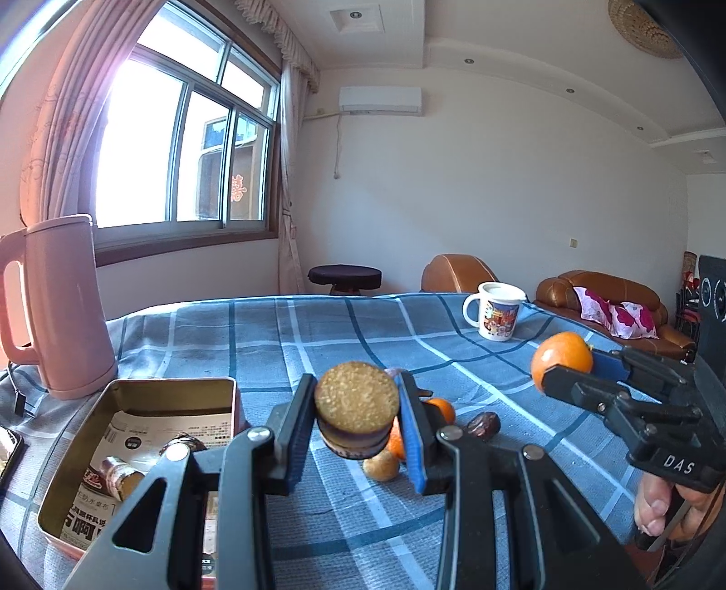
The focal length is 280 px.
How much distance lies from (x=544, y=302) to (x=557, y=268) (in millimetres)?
469

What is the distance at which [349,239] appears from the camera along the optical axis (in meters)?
2.566

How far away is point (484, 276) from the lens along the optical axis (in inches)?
54.64

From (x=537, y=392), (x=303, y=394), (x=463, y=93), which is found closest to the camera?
(x=303, y=394)

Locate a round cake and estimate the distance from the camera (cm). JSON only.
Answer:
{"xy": [356, 397], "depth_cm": 10.2}

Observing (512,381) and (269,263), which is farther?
(269,263)

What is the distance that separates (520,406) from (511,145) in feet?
9.114

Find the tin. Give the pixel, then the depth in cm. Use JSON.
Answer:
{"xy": [135, 395], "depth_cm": 21.3}

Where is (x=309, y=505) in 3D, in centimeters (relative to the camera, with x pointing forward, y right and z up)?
(16.5, -3.3, -14.2)

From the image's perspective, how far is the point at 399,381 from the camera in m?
0.111

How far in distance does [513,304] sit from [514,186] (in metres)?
2.391

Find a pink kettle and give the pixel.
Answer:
[63,309]

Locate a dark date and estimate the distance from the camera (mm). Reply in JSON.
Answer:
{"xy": [484, 424], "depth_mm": 220}

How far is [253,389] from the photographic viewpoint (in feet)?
1.015

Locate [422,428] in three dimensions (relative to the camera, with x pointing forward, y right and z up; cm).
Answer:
(8.0, 2.1, -3.7)

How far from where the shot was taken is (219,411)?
0.822 ft

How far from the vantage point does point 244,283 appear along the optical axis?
75.61 inches

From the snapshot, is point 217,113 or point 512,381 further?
point 217,113

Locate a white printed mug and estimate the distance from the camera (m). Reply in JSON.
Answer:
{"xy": [495, 312], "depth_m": 0.476}

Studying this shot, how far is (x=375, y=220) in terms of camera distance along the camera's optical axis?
2.483 metres

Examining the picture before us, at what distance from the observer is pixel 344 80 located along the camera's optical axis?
2.098 m

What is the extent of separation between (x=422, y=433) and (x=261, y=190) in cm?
243.9

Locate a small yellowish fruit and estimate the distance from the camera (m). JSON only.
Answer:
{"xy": [381, 465], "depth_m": 0.188}
